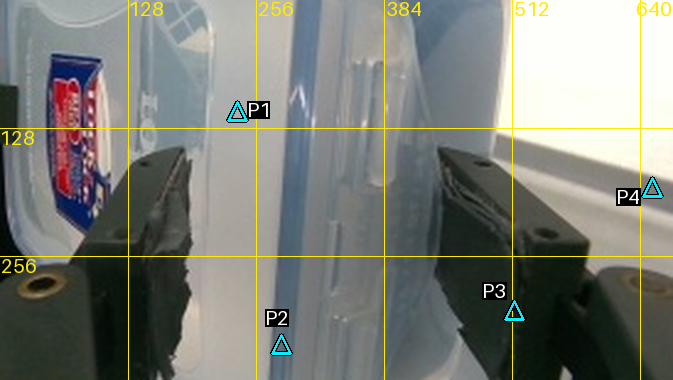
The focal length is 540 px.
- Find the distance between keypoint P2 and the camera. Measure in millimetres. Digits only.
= 84
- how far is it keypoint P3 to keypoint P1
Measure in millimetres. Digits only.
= 51
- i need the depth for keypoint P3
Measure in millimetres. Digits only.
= 78
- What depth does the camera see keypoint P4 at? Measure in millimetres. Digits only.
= 397
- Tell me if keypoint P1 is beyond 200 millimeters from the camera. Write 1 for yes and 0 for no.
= 0
